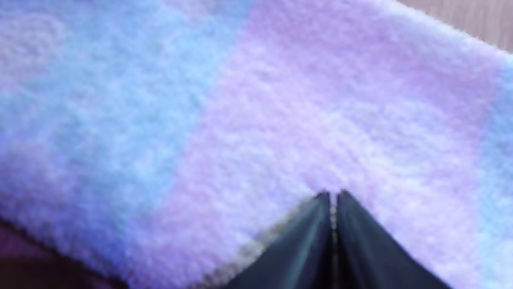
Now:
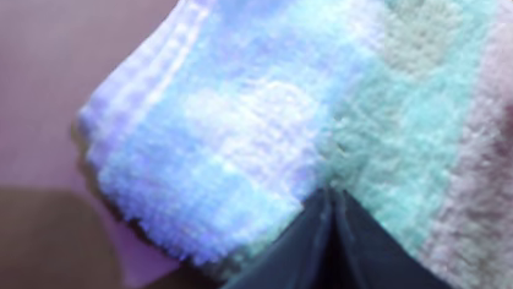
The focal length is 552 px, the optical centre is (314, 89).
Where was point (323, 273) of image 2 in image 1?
on the gripper
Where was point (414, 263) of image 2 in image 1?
on the gripper
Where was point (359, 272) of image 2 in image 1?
on the gripper
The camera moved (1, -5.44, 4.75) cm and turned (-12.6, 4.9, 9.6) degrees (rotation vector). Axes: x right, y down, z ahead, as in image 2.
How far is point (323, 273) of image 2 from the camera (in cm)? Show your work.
In image 1: it moves with the camera, so can't triangulate
Depth ≈ 10.9 cm
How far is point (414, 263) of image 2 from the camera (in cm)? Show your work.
In image 1: it moves with the camera, so can't triangulate
Depth ≈ 9.5 cm
